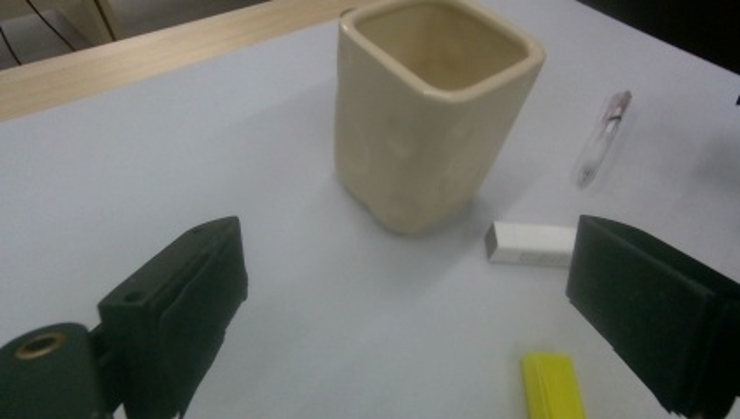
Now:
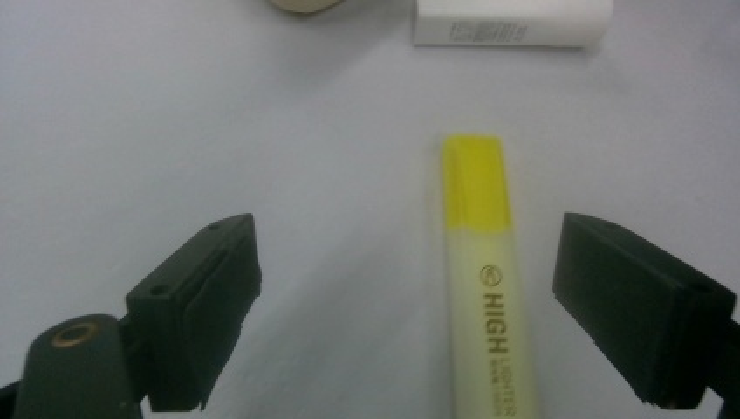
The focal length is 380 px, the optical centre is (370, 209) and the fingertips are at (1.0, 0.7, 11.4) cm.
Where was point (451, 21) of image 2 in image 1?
[521, 251]
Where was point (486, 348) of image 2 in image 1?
out of view
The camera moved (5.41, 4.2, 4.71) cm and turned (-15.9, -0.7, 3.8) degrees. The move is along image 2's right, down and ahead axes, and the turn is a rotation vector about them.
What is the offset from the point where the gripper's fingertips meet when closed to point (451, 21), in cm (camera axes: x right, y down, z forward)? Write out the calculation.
Same point in image 1: (521, 251)
Lens distortion: small
Corrected for the turn = (521, 251) rotated by (15.9, 0.7, -3.8) degrees = (527, 134)
Disparity in y = 134 − 21 = 113 px
Pixels from centre = 134 − 209 = -75 px
Depth = (focal length × move down − pixels from centre × move ahead) / disparity = (380 × 4.2 − (-75) × 4.71) / 113 = (1596 − (-353.25)) / 113 = 1949.25 / 113 = 17.2 cm
Right of the camera = (x − centre x) × depth / focal length = (451 − 370) × 17.2 / 380 = 3.7 cm
Down from the camera = (y − centre y) × depth / focal length = (21 − 209) × 17.2 / 380 = -8.5 cm
Offset = (right, down, depth) − fingertips = (3.7, -8.5, 17.2) − (1.0, 0.7, 11.4) = (2.7, -9.2, 5.8) cm
Is that point where the fingertips would close? no
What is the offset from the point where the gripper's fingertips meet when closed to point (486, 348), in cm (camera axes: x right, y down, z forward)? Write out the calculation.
Same point in image 1: out of view, so can't triangulate
Estimated depth ≈ 12.4 cm
Right of the camera = (x − centre x) × depth / focal length = (486 − 370) × 12.4 / 380 = 3.8 cm
Down from the camera = (y − centre y) × depth / focal length = (348 − 209) × 12.4 / 380 = 4.5 cm
Offset = (right, down, depth) − fingertips = (3.8, 4.5, 12.4) − (1.0, 0.7, 11.4) = (2.8, 3.8, 1.0) cm
Is that point where the fingertips would close? no
